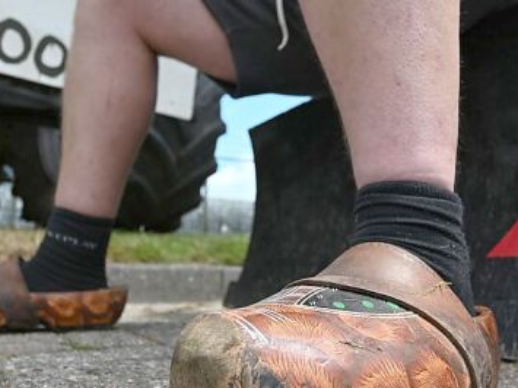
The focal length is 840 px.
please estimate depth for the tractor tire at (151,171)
Somewhere near 95.2 inches.

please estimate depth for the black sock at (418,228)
Somewhere near 26.3 inches.

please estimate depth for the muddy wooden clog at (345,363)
Somewhere near 21.6 inches.

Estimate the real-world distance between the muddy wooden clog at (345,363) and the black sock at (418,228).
I get 6.4 inches.

